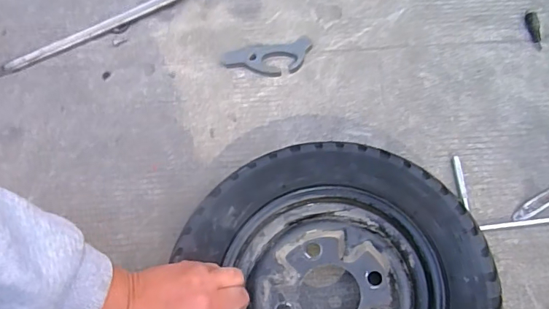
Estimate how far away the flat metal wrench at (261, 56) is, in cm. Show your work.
Opposite edges: (221, 63), (311, 48)
Physical span across the view ≈ 12.2 cm
Span in the image = √((311 − 221)² + (63 − 48)²) = 91 px
Focal length ≈ 450 px
Depth = focal length × physical span ÷ span in the image = 450 × 12.2 ÷ 91 = 60.3 cm
